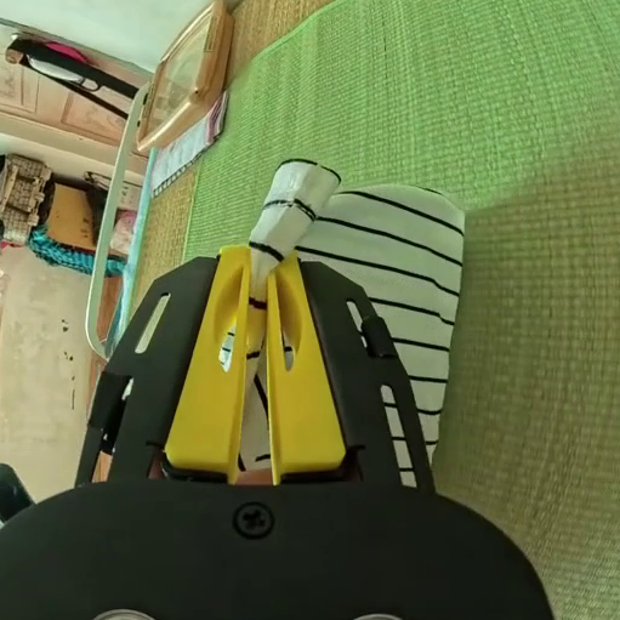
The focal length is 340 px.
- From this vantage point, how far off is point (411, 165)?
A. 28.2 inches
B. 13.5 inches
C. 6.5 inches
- B. 13.5 inches
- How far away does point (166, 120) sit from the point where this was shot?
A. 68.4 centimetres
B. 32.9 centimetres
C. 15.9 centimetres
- A. 68.4 centimetres
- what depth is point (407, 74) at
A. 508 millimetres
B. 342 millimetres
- B. 342 millimetres
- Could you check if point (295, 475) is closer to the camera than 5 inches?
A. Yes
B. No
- A. Yes
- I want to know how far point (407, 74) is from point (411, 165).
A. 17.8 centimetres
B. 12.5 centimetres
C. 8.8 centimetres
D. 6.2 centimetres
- B. 12.5 centimetres
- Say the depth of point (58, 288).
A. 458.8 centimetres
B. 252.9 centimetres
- B. 252.9 centimetres
